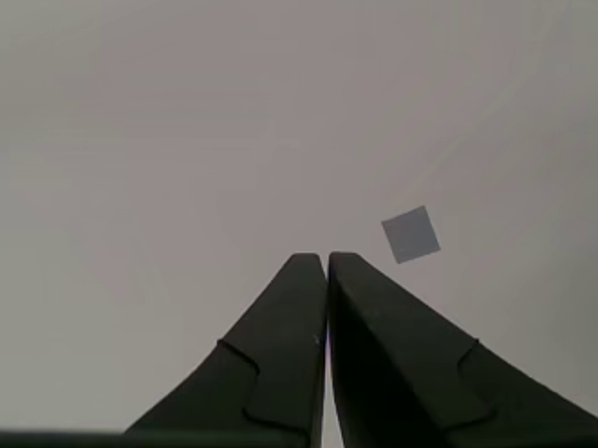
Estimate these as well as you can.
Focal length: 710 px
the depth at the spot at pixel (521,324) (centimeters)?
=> 36.1 centimeters or so.
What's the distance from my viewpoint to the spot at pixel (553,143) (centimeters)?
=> Looks like 37.2 centimeters.
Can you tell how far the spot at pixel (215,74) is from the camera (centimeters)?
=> Maybe 39.6 centimeters.
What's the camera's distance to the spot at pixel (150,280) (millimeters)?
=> Its depth is about 381 millimeters.
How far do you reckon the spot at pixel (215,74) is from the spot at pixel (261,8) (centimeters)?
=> ~4.7 centimeters
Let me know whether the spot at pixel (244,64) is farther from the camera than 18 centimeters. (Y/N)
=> Y
